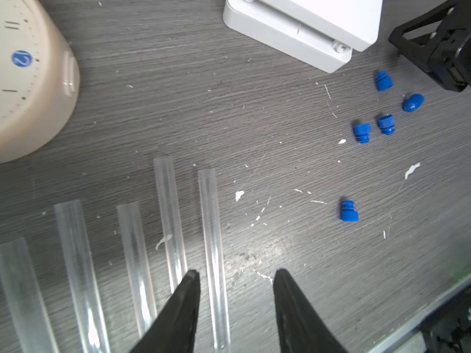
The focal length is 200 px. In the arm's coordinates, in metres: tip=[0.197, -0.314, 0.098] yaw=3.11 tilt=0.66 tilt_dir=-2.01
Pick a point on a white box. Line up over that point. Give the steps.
White box: at (306, 30)
Spot straight below the gripper: (202, 244)
Offset right in the image ≈ 0.094 m
Offset up in the image ≈ 0.193 m
Image right, in the arm's axes = (cos(yaw), sin(yaw)) = (cos(3.11), sin(3.11)) = (-1.000, 0.032)
Image up, in the arm's axes = (-sin(yaw), cos(yaw)) = (-0.032, -1.000)
Move = offset right * image right + offset up * image up = 0.094 * (-1.000, 0.032) + 0.193 * (-0.032, -1.000) = (-0.100, -0.190) m
Target = tip + move = (0.197, -0.314) + (-0.100, -0.190) = (0.097, -0.504) m
Length of the move = sqrt((-0.100)^2 + (-0.190)^2) = 0.215 m
Lined up already (within 0.02 m)? 0.215 >= 0.02, so no
